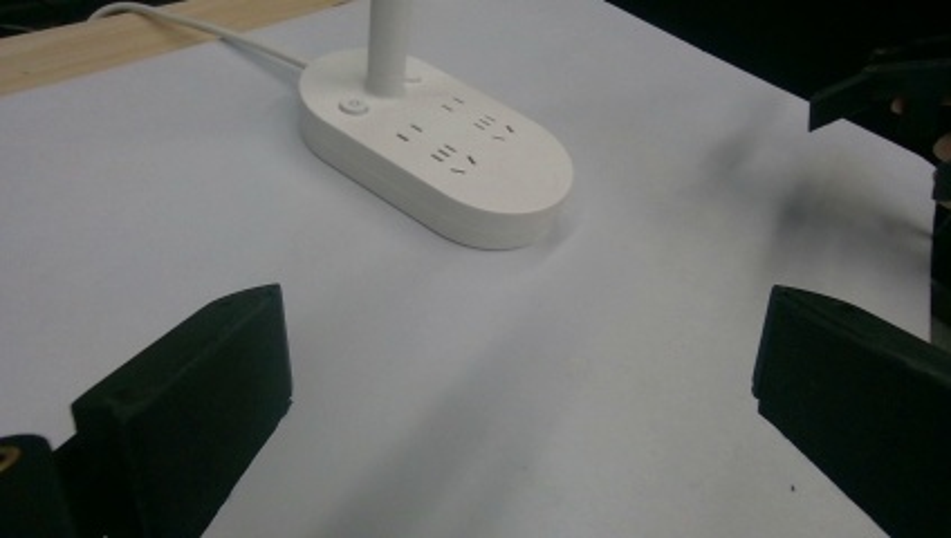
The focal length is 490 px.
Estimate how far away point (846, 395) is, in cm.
7.1
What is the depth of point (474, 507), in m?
0.191
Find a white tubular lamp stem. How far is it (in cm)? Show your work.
Position in the image: (386, 77)
Edge pixels: (371, 46), (406, 49)
Size in the image = sqrt((406 - 371)**2 + (49 - 46)**2) = 35 px
True size ~ 2.0 cm
Distance from the camera = focal length * true size / size in the image = 490 * 2.0 / 35 = 28.0 cm
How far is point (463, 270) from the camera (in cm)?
26.3
